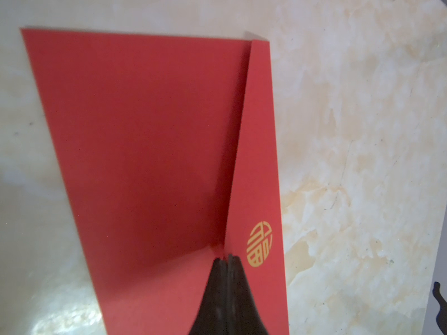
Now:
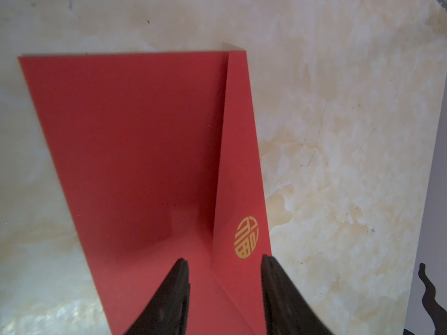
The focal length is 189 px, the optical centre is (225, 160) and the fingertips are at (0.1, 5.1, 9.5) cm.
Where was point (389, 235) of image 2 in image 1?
[407, 263]
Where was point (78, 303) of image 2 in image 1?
out of view
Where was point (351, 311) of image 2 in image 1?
out of view
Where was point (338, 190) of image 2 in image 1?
[360, 227]
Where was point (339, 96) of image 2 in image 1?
[362, 135]
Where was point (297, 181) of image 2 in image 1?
[320, 226]
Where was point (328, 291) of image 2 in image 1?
[348, 327]
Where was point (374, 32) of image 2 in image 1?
[398, 66]
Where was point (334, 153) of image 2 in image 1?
[356, 192]
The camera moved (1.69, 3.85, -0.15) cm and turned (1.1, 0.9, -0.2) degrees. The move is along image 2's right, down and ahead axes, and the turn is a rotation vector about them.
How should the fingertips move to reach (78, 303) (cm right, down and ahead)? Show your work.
Same point in image 1: out of view, so can't triangulate
Estimated depth ~ 9.7 cm
Right of the camera ~ -7.6 cm
Down from the camera ~ 6.9 cm
Offset = (right, down, depth) - fingertips = (-7.6, 6.9, 9.7) - (0.1, 5.1, 9.5) = (-7.7, 1.8, 0.2) cm
Would the fingertips close on that exact spot? no
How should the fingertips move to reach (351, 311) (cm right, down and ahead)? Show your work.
Same point in image 1: out of view, so can't triangulate
Estimated depth ~ 22.3 cm
Right of the camera ~ 15.0 cm
Down from the camera ~ 16.6 cm
Offset = (right, down, depth) - fingertips = (15.0, 16.6, 22.3) - (0.1, 5.1, 9.5) = (14.9, 11.5, 12.8) cm
Would the fingertips close on that exact spot? no
